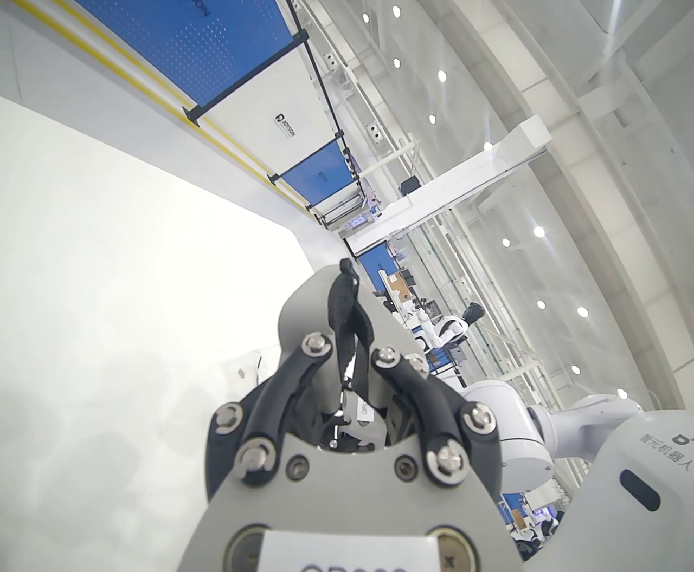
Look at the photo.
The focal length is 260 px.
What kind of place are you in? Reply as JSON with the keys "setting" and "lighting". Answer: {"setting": "large indoor robotics workspace", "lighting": "bright ceiling lights"}
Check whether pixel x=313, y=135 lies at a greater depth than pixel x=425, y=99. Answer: No.
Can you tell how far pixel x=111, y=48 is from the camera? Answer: Around 1.46 metres.
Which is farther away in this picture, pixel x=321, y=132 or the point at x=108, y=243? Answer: Pixel x=321, y=132.
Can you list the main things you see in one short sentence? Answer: I see my gripper, white robot arms, a big white surface, blue and white panels, yellow floor lines and ceiling lights.
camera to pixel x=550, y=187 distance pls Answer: Around 3.87 metres.
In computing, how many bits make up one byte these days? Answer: Eight bits
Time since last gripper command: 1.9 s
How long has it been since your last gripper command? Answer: It has been 1.9 seconds since my last gripper command.
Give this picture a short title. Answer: Gripper's View of a Robotics Hall
